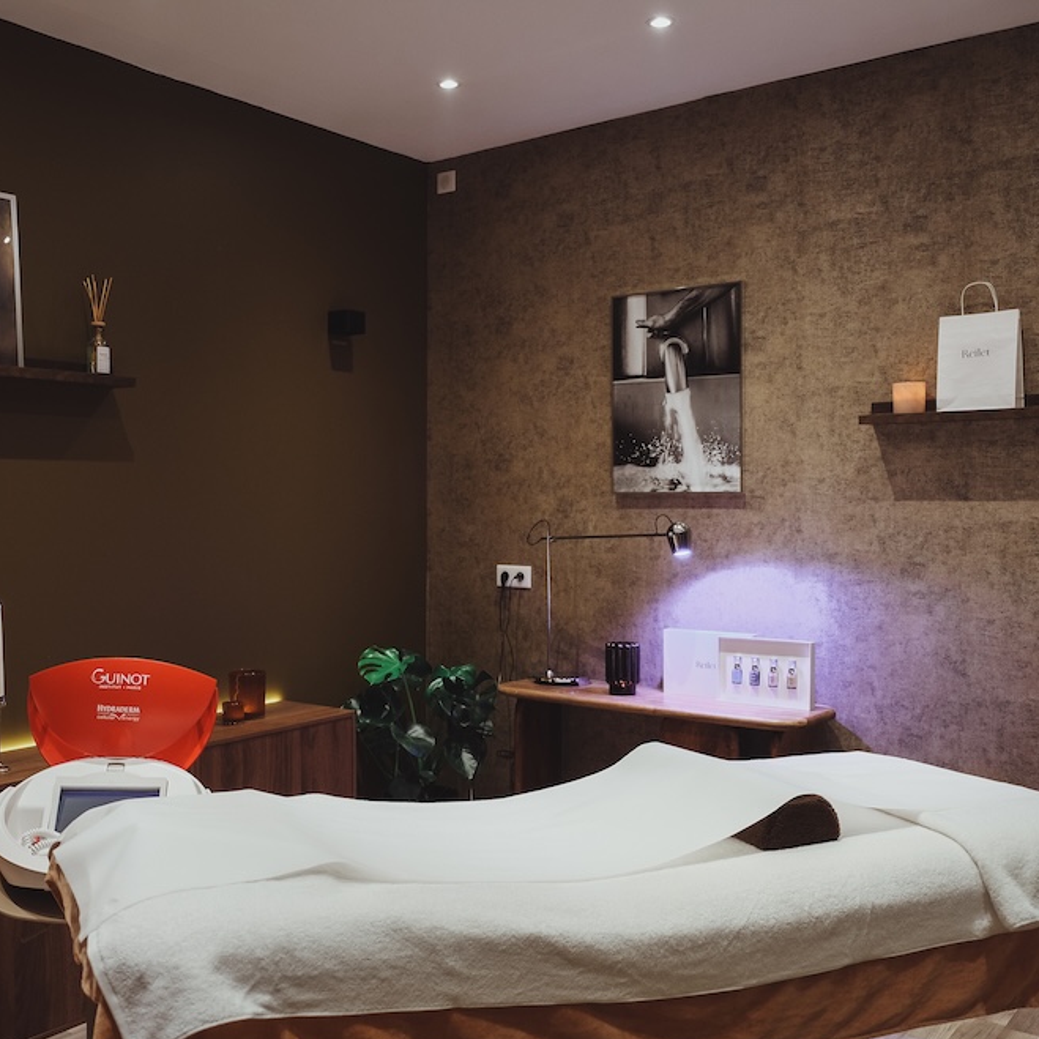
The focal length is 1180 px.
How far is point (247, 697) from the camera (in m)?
3.680
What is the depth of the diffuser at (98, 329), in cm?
335.1
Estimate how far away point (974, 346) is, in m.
3.220
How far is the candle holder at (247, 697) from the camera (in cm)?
373.7
